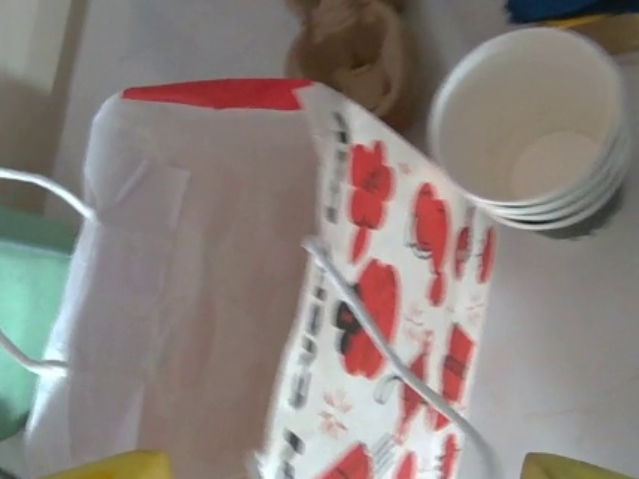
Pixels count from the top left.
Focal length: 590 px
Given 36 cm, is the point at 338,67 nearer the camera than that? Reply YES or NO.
NO
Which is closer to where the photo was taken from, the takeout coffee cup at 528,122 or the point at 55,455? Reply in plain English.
The nearer one is the point at 55,455.
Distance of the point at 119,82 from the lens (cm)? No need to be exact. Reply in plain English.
Depth: 72 cm.
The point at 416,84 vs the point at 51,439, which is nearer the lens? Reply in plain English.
Closer: the point at 51,439
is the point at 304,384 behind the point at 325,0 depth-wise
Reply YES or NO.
NO
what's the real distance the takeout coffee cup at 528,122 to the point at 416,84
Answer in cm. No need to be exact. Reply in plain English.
About 12 cm apart.
